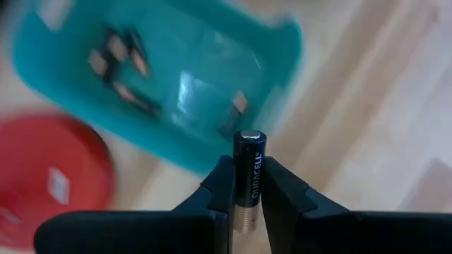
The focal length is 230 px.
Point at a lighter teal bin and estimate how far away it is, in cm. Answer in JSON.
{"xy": [219, 55], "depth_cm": 24.7}
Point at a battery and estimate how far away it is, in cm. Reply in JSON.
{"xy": [250, 140], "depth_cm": 8.7}
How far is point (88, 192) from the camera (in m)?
0.23
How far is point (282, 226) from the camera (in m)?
0.07
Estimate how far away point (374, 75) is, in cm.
25.6
